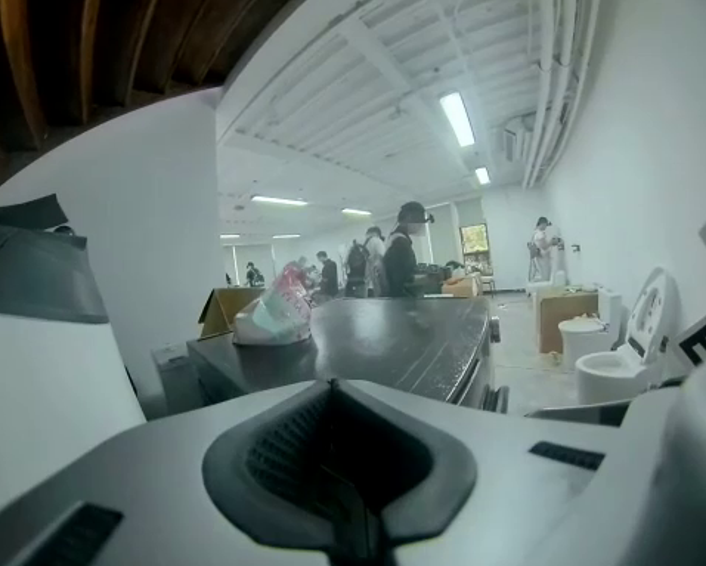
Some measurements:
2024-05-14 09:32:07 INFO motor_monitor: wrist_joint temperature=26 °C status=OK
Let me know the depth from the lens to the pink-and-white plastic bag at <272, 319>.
40 centimeters from the camera.
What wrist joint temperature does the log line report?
26 °C
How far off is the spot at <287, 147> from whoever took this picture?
About 232 centimeters from the camera.
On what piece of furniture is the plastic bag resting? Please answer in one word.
Table
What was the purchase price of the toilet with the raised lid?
The photo cannot show that.
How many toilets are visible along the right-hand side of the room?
Two toilets.
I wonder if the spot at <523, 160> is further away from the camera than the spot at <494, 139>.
yes
